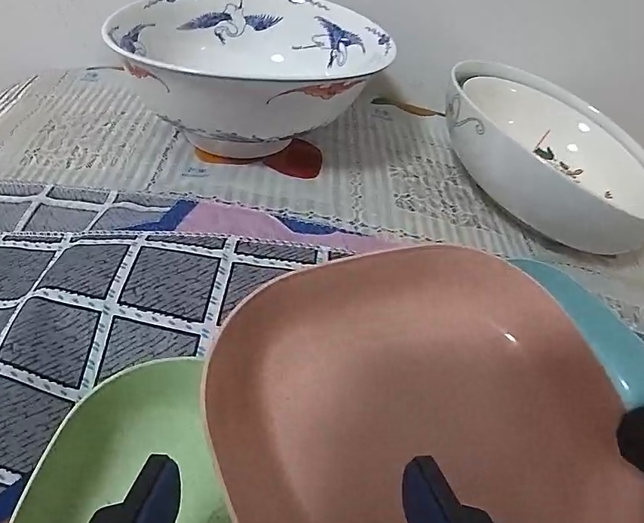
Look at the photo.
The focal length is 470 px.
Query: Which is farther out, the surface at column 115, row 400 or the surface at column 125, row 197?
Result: surface at column 125, row 197
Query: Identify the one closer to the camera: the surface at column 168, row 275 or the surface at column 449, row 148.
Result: surface at column 168, row 275
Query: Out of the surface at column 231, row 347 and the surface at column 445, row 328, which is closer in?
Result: surface at column 231, row 347
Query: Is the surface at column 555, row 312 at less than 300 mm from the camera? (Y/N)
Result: Y
